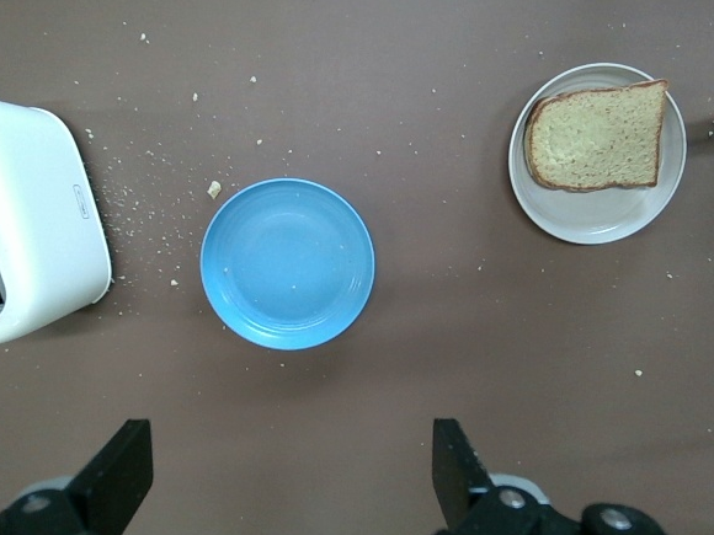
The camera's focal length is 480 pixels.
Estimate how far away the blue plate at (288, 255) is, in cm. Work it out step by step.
Physical span: about 19.6 cm
Edges: (201, 263), (373, 263)
Span in pixels = 373 - 201 = 172 px
Distance = focal length * physical span / span in pixels = 480 * 19.6 / 172 = 54.7 cm
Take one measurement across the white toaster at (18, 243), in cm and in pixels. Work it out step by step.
Physical span: about 22.5 cm
Edges: (18, 106), (18, 336)
Span in pixels = 336 - 106 = 230 px
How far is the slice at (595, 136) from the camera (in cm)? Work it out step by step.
Physical span: about 14.0 cm
Edges: (526, 142), (659, 132)
Span in pixels = sqrt((659 - 526)^2 + (142 - 132)^2) = 133 px
Distance = focal length * physical span / span in pixels = 480 * 14.0 / 133 = 50.5 cm
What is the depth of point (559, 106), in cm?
51.2
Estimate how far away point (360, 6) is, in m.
0.53
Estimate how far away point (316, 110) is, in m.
0.54
